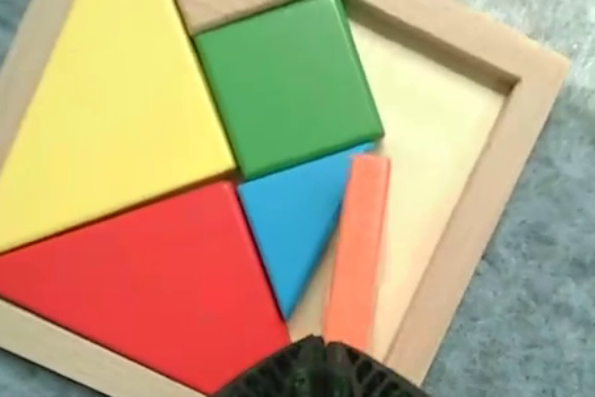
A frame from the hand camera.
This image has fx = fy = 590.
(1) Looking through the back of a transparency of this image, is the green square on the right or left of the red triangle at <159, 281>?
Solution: Left.
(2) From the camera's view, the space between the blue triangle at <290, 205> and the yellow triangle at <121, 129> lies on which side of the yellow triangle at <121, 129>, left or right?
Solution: Right.
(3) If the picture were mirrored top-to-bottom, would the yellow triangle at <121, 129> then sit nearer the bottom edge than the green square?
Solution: No.
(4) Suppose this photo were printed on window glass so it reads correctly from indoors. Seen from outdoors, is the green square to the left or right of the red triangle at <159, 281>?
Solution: Left.
